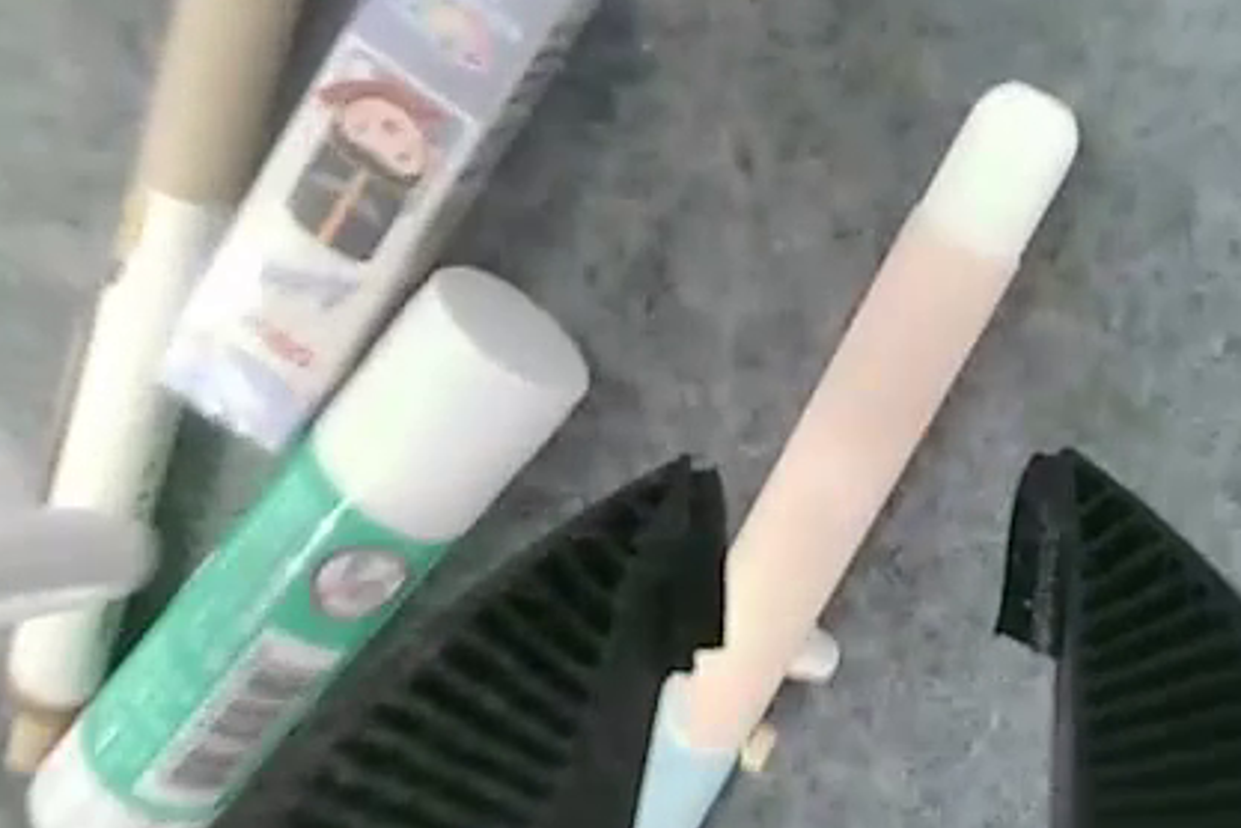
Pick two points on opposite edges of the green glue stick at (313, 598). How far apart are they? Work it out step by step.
Real size ≈ 1.8 cm
Endpoints: (232, 533), (365, 639)
Size in the image = √((365 - 232)² + (639 - 533)²) = 170 px
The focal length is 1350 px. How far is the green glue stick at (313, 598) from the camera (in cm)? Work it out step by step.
Depth = focal length × real size / size in the image = 1350 × 1.8 / 170 = 14.3 cm
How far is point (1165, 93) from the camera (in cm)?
13.4
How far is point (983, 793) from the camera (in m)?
0.158
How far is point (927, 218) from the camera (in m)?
0.134
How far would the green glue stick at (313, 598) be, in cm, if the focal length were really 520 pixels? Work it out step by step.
Depth = focal length × real size / size in the image = 520 × 1.8 / 170 = 5.5 cm
